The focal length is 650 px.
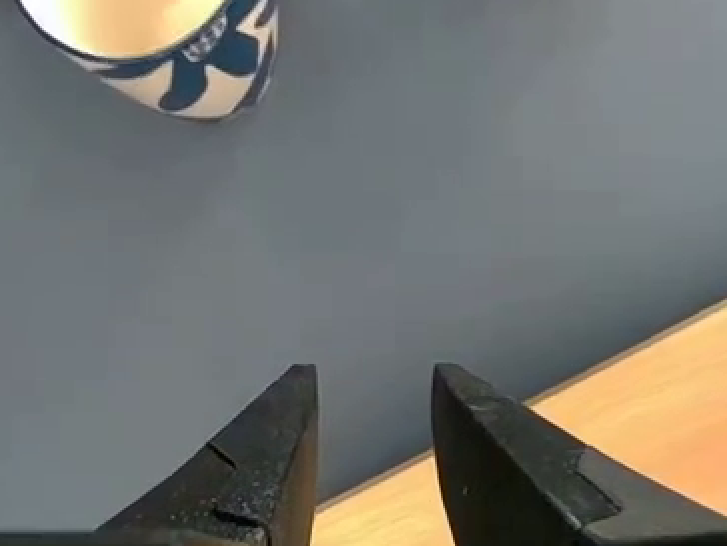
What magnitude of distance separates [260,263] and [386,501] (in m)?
0.124

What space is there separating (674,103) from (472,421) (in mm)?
282

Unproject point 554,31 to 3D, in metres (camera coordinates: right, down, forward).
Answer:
(0.090, -0.115, 0.318)

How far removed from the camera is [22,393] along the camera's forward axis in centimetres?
30.9

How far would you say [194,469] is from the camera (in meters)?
0.070

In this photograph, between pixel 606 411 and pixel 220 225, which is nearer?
pixel 606 411

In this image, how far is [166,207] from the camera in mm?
316

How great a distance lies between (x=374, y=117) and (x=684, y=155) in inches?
5.69

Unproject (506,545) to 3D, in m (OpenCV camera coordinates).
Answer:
(0.016, 0.031, 0.075)

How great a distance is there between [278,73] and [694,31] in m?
0.197

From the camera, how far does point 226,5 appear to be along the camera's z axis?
0.216 meters

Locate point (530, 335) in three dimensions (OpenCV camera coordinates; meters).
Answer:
(0.076, 0.029, 0.304)

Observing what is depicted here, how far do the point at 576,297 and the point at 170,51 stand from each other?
203 mm

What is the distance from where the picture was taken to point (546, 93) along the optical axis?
315 mm

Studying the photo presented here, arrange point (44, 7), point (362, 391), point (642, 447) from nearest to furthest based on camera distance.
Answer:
1. point (44, 7)
2. point (642, 447)
3. point (362, 391)

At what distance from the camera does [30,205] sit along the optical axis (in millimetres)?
318

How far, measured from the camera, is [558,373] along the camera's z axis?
0.302 m

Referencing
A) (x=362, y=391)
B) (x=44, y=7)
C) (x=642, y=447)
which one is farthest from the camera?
(x=362, y=391)

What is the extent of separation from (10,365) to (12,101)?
5.26 inches

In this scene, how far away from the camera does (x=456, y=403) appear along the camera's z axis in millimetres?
90

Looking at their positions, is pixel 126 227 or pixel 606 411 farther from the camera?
pixel 126 227

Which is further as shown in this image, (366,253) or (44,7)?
(366,253)

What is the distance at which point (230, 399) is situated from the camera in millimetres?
306
